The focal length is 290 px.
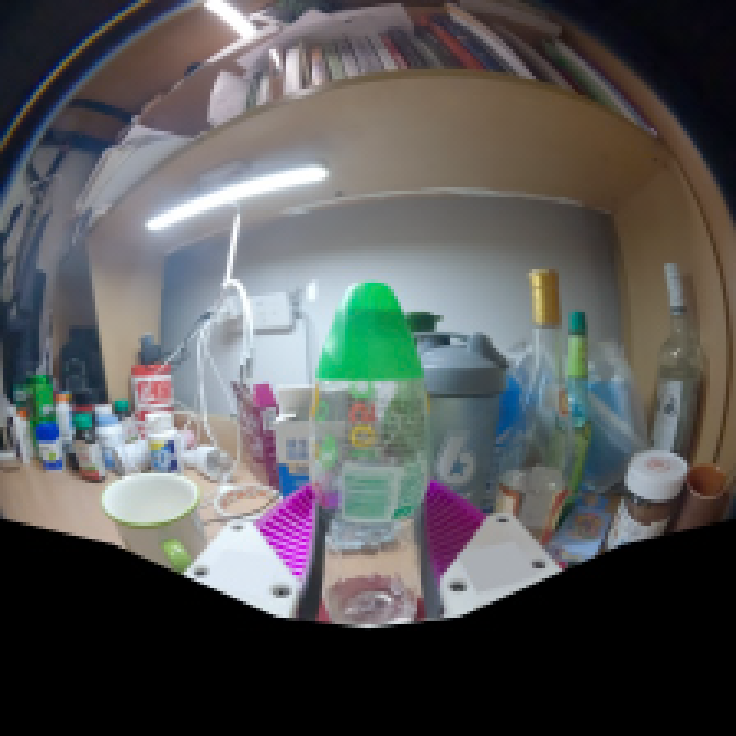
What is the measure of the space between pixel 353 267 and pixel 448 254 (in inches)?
7.31

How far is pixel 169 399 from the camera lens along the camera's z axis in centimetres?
48.8

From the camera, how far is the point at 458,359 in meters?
0.22

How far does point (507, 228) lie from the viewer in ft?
1.51

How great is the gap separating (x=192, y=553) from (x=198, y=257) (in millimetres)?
728

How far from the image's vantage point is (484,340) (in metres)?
0.23

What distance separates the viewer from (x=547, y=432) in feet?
0.67

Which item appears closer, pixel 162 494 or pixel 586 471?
pixel 162 494

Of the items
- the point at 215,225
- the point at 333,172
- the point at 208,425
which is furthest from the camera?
the point at 208,425

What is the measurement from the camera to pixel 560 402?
20.3 centimetres

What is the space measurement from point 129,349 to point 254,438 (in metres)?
0.40

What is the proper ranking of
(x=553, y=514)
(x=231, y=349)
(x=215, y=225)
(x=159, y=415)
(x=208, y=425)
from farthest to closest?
1. (x=231, y=349)
2. (x=208, y=425)
3. (x=215, y=225)
4. (x=159, y=415)
5. (x=553, y=514)

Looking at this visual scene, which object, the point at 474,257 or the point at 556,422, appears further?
the point at 474,257

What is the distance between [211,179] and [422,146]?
26.5 cm

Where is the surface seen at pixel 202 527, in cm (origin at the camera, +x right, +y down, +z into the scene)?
(-13.8, 13.4, 18.0)

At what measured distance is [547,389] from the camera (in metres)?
0.21

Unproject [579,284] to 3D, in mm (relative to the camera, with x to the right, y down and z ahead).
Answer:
(415, -162, 431)

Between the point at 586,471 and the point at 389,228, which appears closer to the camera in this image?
the point at 586,471

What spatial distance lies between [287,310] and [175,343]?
1.270 feet

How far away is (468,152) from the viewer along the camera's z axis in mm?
262

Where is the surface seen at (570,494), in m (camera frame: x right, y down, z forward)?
(0.227, 0.144, 0.237)

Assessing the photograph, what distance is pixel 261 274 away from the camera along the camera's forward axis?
0.59 metres

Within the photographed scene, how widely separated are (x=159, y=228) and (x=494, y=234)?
644 mm
